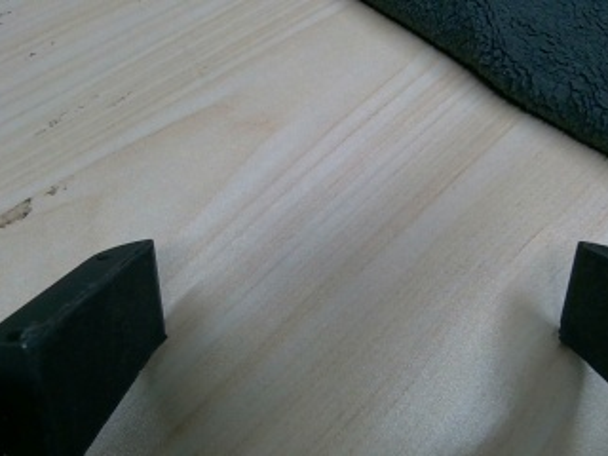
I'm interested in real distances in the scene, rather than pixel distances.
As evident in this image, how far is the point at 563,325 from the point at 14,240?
0.136m

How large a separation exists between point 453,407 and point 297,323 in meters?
0.038

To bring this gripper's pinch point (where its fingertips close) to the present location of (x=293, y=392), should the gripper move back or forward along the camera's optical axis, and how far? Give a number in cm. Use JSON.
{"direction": "back", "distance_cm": 2.3}

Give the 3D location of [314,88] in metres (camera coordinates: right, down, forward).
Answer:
(0.003, -0.044, 0.129)

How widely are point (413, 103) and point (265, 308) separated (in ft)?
0.251

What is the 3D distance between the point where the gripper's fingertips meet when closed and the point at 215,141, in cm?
5.3

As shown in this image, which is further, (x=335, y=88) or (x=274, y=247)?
(x=335, y=88)

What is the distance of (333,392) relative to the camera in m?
0.088

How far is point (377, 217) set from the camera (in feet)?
0.352

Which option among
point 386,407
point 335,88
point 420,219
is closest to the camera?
point 386,407

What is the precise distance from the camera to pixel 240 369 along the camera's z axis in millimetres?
92

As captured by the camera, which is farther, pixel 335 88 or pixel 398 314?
pixel 335 88

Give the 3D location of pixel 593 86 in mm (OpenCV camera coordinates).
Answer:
(85, -42, 116)

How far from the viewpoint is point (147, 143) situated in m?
0.122

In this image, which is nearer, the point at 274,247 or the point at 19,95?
the point at 274,247

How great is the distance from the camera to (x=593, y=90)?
11.6cm

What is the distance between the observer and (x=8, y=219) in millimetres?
112

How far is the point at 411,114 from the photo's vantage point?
12.3cm

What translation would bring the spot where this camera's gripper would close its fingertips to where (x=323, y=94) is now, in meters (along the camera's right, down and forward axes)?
(-0.010, -0.048, 0.016)

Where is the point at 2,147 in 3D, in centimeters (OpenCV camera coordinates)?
(-8.8, -2.4, 12.4)

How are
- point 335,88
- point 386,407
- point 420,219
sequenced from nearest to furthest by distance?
point 386,407 < point 420,219 < point 335,88

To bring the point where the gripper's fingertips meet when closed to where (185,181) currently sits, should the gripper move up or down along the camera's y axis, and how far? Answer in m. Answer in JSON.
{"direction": "up", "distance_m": 0.019}

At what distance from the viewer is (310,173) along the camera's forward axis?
0.376ft

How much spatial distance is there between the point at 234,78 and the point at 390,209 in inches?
2.64

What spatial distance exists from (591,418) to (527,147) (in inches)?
2.82

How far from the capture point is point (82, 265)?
0.243ft

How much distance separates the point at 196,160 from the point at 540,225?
9.5 cm
